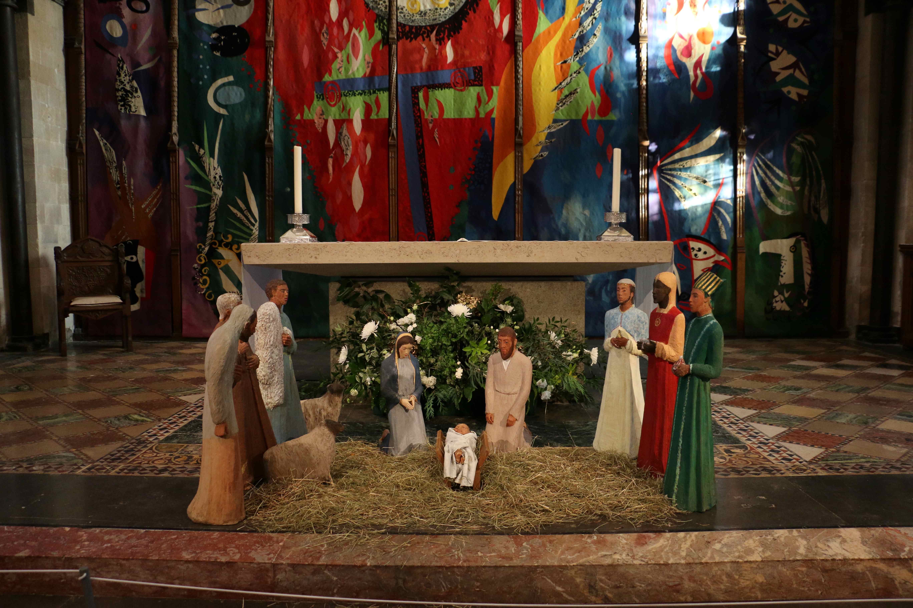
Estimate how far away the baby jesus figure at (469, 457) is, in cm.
268.6
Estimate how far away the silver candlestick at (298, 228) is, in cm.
363.3
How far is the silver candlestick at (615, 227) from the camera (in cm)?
374.0
